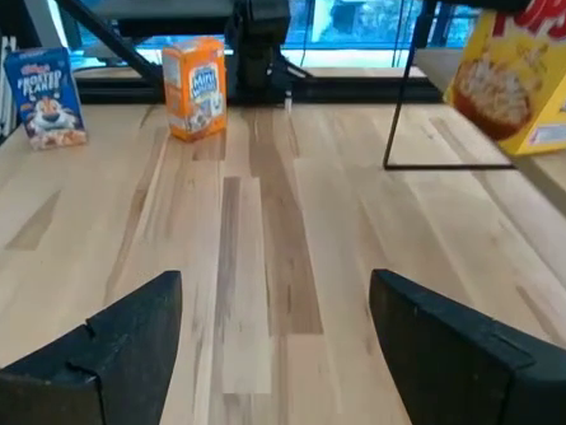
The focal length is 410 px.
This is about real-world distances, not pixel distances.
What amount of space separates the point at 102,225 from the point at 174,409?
22.2cm

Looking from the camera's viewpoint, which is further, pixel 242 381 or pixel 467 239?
pixel 467 239

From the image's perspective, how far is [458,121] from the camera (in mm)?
667

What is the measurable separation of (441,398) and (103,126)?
24.58 inches

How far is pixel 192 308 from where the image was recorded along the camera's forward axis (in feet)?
1.13

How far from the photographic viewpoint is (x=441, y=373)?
7.7 cm

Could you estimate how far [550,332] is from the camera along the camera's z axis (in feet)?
1.15

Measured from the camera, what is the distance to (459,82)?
296 mm

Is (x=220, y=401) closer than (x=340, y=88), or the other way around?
(x=220, y=401)

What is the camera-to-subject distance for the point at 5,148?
0.53 meters

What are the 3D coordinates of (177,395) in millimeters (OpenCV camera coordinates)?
(-75, 128, 282)

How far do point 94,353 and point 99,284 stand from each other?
328 mm

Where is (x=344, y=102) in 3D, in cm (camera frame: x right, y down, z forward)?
(10.0, -18.4, 70.4)

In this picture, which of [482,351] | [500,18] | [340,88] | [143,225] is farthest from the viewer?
[340,88]

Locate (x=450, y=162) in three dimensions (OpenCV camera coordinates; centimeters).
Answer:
(21.8, -6.6, 56.5)

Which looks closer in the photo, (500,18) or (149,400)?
(149,400)

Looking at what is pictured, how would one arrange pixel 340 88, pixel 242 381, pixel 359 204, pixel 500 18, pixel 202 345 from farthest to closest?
pixel 340 88, pixel 359 204, pixel 202 345, pixel 242 381, pixel 500 18

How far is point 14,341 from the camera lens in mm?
303

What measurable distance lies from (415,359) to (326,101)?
65.6 centimetres

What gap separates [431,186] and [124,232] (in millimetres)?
361

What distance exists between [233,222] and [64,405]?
1.288ft

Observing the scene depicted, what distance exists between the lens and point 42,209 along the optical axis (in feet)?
1.42

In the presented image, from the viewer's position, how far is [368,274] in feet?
1.28
